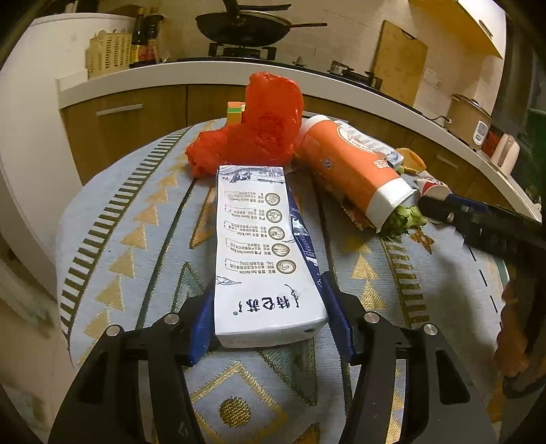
Depth of the point at (159,174) from the viewer? Report lengths in cm. A rough figure will do.
Answer: about 21 centimeters
If you stretched a string from the point at (382,332) straight to the point at (415,95), how long would it be? Report lengths in cm. A rough figure will do.
Answer: about 132 centimeters
Find the distance between the long white milk carton near (259,246) and the tipped orange paper cup near (351,170). Report lengths in cm. A rough figure will do.
Answer: about 9 centimeters
I want to know how far the tipped orange paper cup near (351,170) is from the camera. Report lengths in cm. A rough figure will do.
Answer: about 15 centimeters
Report the point-to-point distance between the kitchen counter near (204,71) and the red plastic bag near (259,129). Report lengths in cm. A rough figure will do.
Answer: about 30 centimeters
Distance of the long white milk carton near (259,246) from the lens? Report lengths in cm. A rough figure will do.
Answer: about 12 centimeters
